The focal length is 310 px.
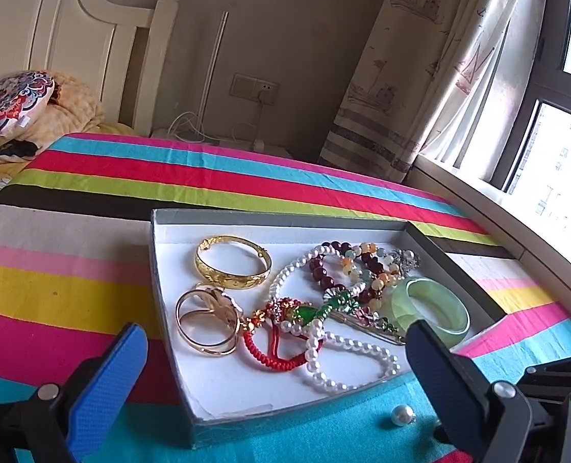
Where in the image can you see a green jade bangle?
(433, 309)

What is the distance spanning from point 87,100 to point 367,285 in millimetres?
1020

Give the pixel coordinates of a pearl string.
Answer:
[343,360]

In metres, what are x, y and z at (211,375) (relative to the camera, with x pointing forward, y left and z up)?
(0.156, 0.040, -0.079)

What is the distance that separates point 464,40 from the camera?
0.589 metres

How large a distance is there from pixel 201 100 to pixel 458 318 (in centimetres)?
101.5

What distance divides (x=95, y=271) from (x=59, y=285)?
0.100 ft

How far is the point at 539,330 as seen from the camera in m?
0.299

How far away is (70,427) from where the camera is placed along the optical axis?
0.051 metres

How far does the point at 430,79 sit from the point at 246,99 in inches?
25.59

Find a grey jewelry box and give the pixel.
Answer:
(196, 427)

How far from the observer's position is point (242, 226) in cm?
27.0

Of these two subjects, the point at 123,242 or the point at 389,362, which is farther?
the point at 123,242

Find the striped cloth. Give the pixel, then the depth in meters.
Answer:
[124,218], 0.260 meters

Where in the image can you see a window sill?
(506, 218)

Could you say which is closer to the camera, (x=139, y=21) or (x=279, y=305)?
(x=279, y=305)

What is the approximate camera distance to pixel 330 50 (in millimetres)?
1067

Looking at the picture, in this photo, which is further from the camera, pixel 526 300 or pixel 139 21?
pixel 139 21

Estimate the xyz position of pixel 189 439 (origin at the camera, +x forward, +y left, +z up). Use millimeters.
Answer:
(118, 44, -97)

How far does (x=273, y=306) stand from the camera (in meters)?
0.205

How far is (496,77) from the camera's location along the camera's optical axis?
74.2cm

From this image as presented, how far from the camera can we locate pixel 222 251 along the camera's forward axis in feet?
0.840
